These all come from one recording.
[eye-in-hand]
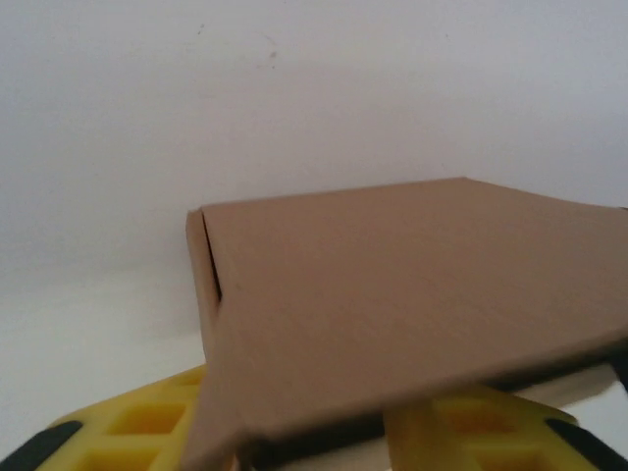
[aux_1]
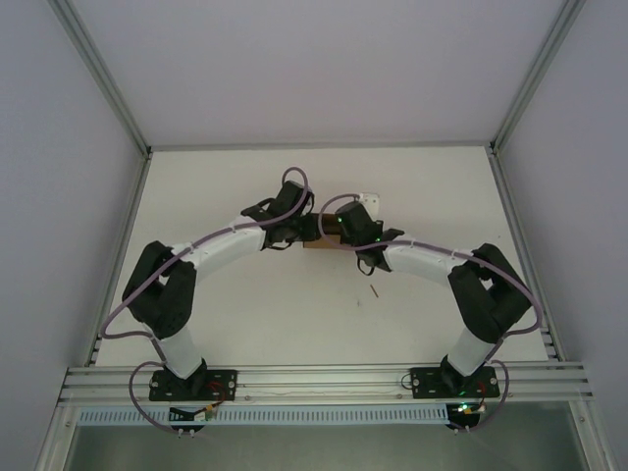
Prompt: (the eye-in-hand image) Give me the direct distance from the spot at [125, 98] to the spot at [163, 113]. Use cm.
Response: 1.8

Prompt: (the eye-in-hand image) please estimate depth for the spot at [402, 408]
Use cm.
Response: 7.6

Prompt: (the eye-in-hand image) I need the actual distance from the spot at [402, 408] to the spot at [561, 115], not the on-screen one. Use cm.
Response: 26.8

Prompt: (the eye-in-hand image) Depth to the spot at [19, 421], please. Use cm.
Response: 15.5

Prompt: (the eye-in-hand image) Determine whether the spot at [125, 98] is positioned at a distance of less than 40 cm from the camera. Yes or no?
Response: yes

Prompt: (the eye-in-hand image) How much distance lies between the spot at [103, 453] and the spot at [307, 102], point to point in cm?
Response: 18.6

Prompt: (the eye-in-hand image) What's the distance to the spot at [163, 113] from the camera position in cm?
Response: 18.6

